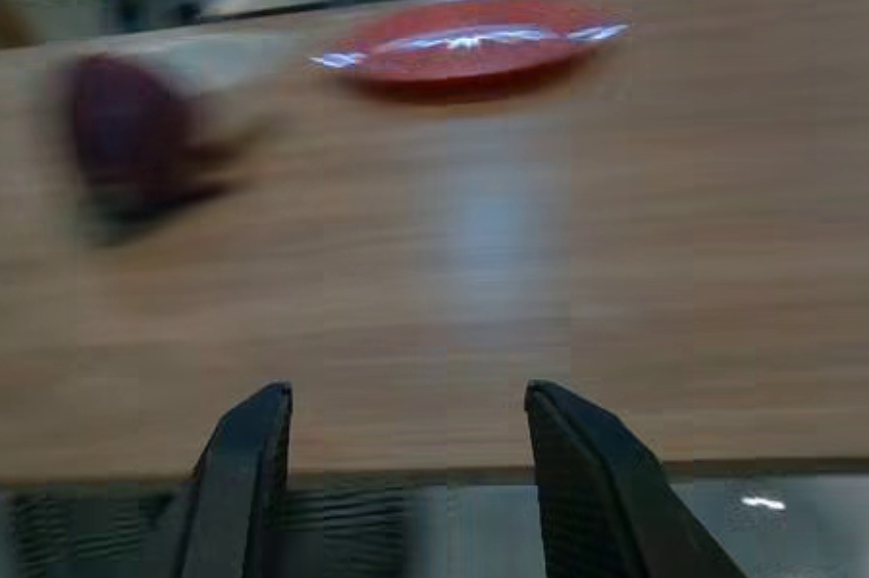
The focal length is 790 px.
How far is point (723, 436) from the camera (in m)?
0.222
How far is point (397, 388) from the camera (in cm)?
25.6
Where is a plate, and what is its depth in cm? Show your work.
Position in the image: (471, 41)
Endpoints: (314, 59), (623, 25)
Size in the image = √((623 − 314)² + (59 − 25)²) = 311 px
Real size ≈ 22.4 cm
Depth = focal length × real size / size in the image = 790 × 22.4 / 311 = 56.9 cm
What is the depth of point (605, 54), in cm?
50.4
